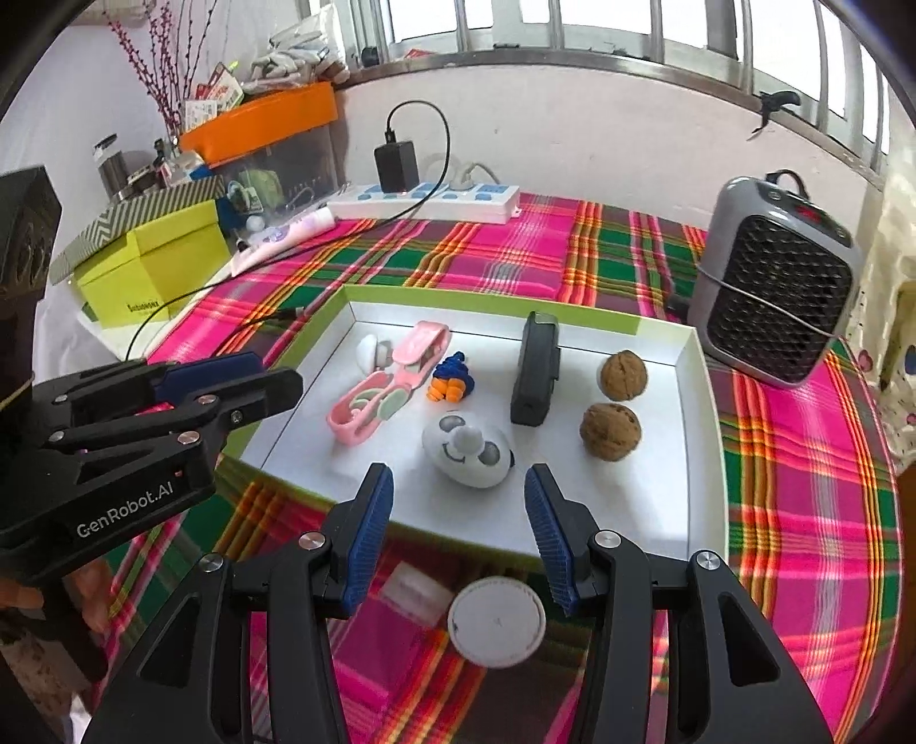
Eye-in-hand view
With the gripper camera view in mind, would the black case @ (535, 372) be wider than 0.052 meters?
Answer: no
Which way across the photo must the black case @ (535, 372) be dragged so that it reaches the shallow white tray @ (690, 366)? Answer right or left.
Answer: right
Image-space vertical direction needed to move the black case @ (535, 372) onto the white disc: up or down?
Answer: down
The shallow white tray @ (690, 366) is fixed in place; which horizontal direction should the white disc be shifted to reach it?
Answer: right
Compared with the white disc, is the shallow white tray @ (690, 366) down or up in the picture?
Answer: up
From where the camera sits, is the white disc farther or closer than the shallow white tray @ (690, 366)?
Answer: closer
